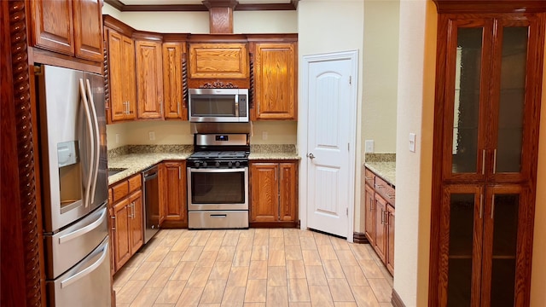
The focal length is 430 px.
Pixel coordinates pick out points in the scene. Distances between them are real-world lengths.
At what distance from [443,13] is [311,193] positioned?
118 inches

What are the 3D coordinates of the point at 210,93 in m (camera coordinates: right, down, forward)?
(-0.78, -0.75, 5.30)

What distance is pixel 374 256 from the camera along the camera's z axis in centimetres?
426

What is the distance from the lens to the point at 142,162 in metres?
4.75

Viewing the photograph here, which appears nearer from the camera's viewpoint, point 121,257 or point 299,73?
point 121,257

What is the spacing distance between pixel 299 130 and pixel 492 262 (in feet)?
9.38

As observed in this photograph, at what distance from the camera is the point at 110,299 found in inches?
113

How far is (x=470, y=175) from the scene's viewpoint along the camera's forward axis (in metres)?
2.57

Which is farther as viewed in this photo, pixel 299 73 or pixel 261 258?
pixel 299 73

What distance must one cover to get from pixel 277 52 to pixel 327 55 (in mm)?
762

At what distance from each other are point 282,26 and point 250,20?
0.43 m

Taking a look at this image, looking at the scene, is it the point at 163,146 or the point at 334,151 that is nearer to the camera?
the point at 334,151

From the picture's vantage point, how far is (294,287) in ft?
11.6

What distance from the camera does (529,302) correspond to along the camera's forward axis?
8.76 feet

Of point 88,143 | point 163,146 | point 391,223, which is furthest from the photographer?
point 163,146

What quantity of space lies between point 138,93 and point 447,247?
388 cm

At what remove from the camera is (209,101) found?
5.34 meters

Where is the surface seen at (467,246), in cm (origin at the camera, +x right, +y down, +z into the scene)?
(121, 58, 265)

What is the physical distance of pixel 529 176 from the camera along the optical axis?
259 cm

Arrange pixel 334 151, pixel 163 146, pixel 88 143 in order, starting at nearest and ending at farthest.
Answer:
pixel 88 143 < pixel 334 151 < pixel 163 146

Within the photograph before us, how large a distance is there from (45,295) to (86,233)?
0.40m

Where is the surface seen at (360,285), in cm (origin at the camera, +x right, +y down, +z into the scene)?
(73, 111, 358)

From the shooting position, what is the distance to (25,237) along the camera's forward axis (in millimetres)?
2025
